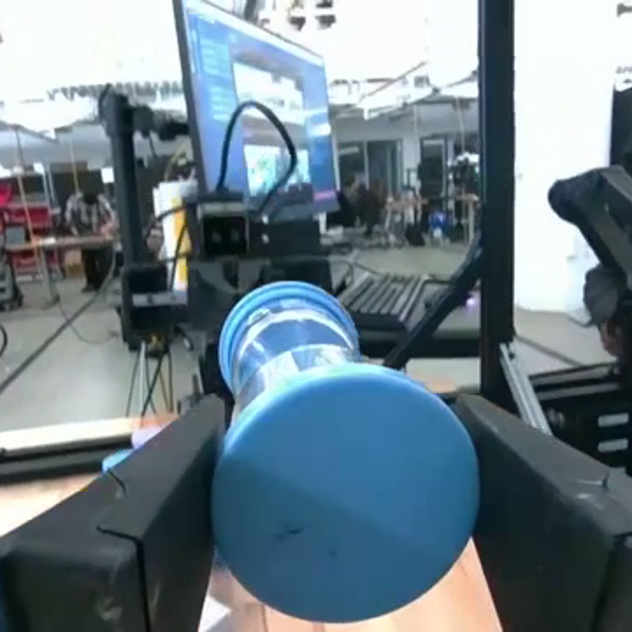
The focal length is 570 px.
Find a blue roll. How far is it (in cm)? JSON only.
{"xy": [327, 446], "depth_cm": 8.7}
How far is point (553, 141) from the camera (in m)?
3.87
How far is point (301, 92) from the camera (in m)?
1.38
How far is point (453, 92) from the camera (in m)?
5.00
